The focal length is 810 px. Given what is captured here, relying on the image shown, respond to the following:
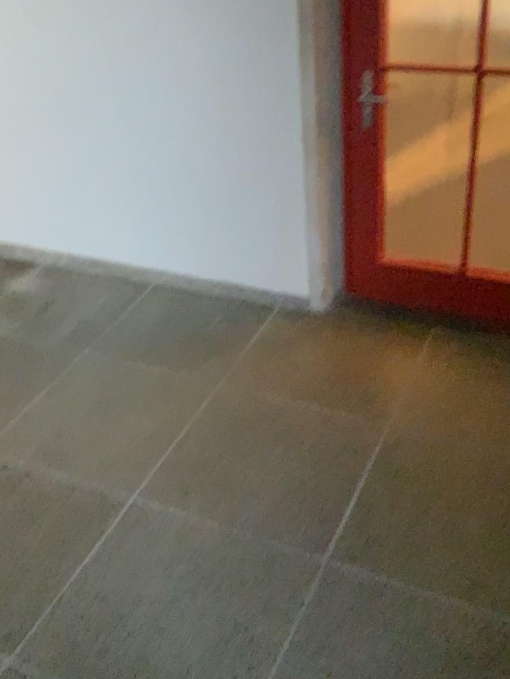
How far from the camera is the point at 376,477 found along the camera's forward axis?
2.89 metres

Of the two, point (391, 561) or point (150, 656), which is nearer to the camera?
point (150, 656)

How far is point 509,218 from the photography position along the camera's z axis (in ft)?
11.0

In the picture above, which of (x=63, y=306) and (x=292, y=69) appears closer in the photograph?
(x=292, y=69)

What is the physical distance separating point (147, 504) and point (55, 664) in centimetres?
63

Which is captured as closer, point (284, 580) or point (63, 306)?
point (284, 580)

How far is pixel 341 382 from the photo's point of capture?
3330 millimetres

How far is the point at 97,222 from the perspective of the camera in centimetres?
409

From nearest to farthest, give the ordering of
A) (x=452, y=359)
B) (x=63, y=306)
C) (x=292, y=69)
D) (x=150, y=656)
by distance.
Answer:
(x=150, y=656) < (x=292, y=69) < (x=452, y=359) < (x=63, y=306)

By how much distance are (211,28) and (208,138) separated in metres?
0.49

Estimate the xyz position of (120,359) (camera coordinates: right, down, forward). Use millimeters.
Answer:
(-591, 87, 3576)

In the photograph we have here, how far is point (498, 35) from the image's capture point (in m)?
2.94

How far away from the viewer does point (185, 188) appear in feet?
12.3

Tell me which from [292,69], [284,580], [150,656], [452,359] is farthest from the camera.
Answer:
[452,359]

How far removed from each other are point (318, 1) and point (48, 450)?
1990 mm

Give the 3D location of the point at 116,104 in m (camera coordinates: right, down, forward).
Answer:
(-0.63, -1.07, 3.65)

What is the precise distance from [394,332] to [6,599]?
1.92 metres

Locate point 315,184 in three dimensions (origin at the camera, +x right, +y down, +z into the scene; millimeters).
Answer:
(253, -654, 3397)

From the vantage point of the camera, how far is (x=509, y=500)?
276cm

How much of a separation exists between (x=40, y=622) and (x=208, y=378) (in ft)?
4.05

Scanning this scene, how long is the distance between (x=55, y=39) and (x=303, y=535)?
242 centimetres

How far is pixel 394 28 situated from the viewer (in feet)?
10.2

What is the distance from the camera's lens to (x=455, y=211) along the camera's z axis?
3.46m
